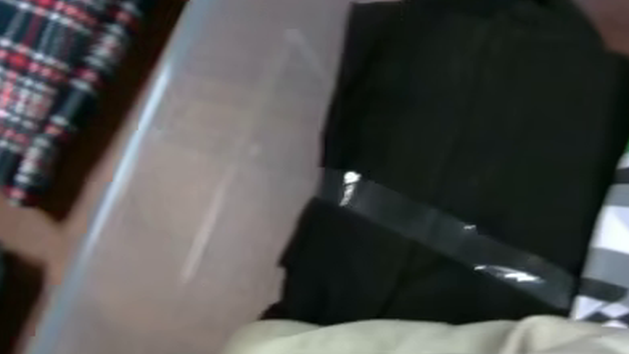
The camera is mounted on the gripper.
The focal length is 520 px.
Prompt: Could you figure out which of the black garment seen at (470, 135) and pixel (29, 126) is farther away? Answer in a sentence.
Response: In this photo, of the black garment seen at (470, 135) and pixel (29, 126), the more distant one is pixel (29, 126).

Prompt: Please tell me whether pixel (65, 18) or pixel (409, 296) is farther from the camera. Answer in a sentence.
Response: Depth comparison of pixel (65, 18) and pixel (409, 296): the farther is pixel (65, 18).

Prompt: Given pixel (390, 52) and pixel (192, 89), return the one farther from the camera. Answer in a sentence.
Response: Between pixel (390, 52) and pixel (192, 89), the more distant from the lens is pixel (390, 52).

